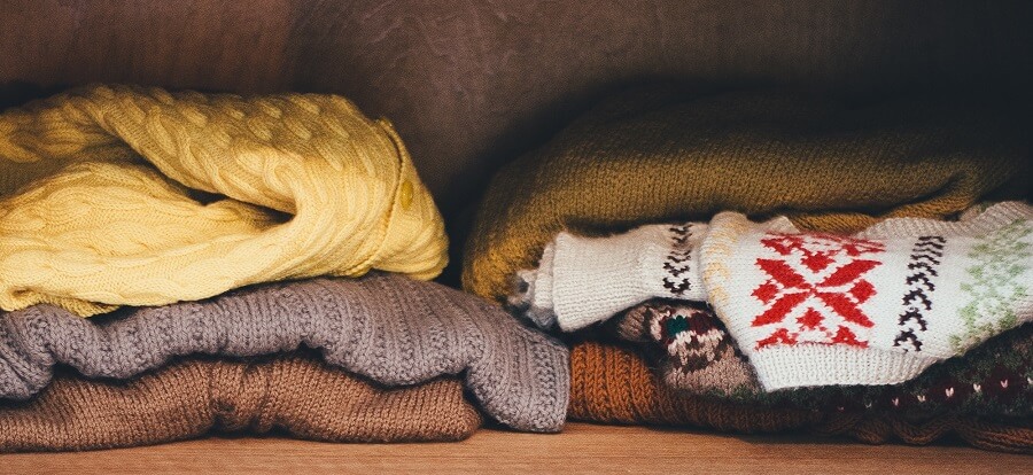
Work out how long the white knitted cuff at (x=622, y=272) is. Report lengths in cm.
12 cm
